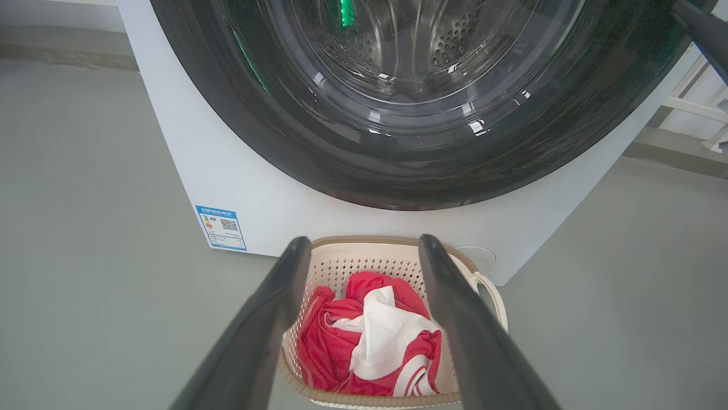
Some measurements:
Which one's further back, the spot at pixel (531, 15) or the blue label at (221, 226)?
the blue label at (221, 226)
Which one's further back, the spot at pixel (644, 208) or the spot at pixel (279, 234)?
the spot at pixel (644, 208)
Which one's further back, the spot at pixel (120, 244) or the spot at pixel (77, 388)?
the spot at pixel (120, 244)
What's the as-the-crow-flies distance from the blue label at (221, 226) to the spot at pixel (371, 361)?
32.9 cm
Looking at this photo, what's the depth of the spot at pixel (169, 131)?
34.9 cm
